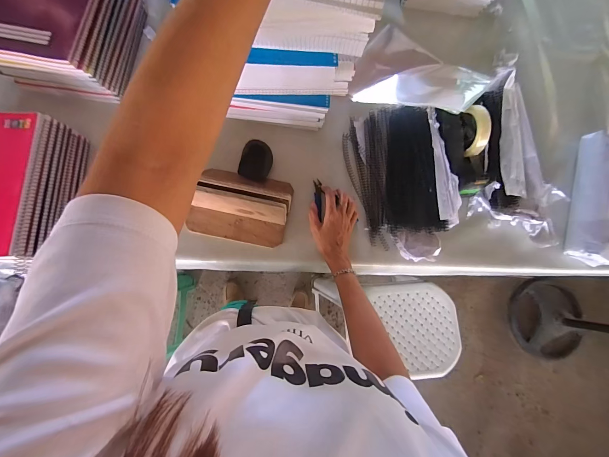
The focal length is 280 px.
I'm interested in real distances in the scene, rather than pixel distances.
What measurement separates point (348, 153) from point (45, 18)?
0.589 metres

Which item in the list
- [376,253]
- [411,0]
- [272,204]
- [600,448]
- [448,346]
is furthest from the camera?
[600,448]

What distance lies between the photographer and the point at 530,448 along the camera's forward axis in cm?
118.5

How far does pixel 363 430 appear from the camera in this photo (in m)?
0.227

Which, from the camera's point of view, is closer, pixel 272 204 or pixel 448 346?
pixel 272 204

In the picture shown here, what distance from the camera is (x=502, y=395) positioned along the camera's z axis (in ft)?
4.024

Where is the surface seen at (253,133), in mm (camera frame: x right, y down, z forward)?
(-108, -200, 586)

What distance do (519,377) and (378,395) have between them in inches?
55.64

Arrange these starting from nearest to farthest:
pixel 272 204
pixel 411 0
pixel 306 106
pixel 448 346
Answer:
1. pixel 272 204
2. pixel 306 106
3. pixel 411 0
4. pixel 448 346

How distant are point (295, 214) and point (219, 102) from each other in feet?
1.221

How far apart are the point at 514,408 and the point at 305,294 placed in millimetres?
1038

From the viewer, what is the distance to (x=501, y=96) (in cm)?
61.8

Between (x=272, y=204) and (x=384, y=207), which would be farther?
(x=384, y=207)

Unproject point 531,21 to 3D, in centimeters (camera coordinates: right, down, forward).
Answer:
(56.9, -51.8, 69.7)

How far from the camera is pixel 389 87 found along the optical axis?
2.018 feet

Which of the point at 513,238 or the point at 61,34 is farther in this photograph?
the point at 513,238

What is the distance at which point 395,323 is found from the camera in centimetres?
79.9

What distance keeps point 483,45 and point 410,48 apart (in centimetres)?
18.2

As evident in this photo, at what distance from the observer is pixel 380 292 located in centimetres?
82.7

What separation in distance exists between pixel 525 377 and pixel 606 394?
307 millimetres

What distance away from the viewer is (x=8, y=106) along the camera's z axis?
0.581 meters

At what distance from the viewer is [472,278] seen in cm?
133.0

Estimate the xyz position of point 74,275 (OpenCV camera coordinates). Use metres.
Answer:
(-0.123, 0.025, 0.149)
